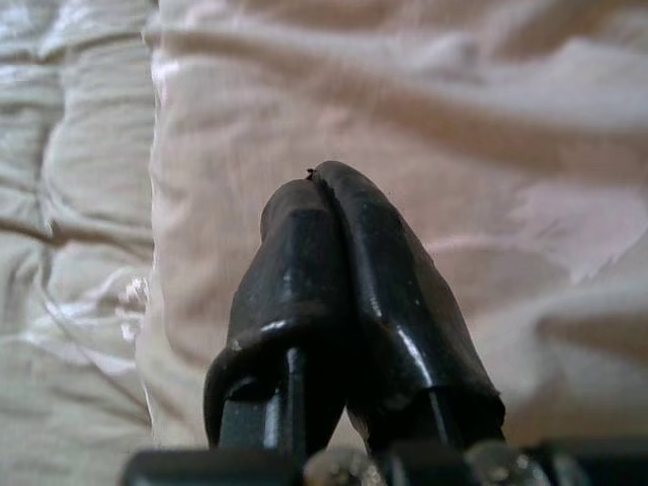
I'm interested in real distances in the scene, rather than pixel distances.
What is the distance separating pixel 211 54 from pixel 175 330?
0.159m

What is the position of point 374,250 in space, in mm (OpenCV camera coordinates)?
(8, 2, 64)

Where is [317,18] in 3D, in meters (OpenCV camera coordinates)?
(-0.002, -0.123, 0.223)

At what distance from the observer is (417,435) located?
67 millimetres

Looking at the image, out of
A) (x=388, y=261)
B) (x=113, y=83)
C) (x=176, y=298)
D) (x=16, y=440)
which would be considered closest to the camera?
(x=388, y=261)

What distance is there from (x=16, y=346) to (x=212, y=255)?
0.656ft

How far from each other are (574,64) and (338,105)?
0.373 ft

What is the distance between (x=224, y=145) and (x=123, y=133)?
7.90 inches

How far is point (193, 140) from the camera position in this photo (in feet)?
0.704

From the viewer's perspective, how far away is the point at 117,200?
32.4 centimetres

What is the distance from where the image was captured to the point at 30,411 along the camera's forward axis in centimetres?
25.9

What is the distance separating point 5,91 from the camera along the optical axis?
1.266ft

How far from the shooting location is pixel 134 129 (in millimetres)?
357

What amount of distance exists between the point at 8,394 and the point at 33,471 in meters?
0.053

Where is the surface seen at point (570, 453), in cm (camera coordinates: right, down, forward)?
(3.2, 2.7, 5.1)

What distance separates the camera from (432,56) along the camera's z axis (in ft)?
0.659

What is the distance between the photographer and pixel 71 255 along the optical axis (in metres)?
0.306

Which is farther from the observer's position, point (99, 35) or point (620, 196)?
point (99, 35)

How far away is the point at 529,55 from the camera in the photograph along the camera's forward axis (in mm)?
195

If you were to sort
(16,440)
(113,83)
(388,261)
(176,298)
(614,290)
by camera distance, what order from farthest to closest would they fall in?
(113,83)
(16,440)
(176,298)
(614,290)
(388,261)

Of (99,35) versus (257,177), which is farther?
(99,35)

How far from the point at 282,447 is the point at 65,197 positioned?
0.344 m

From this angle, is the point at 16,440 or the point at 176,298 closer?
the point at 176,298
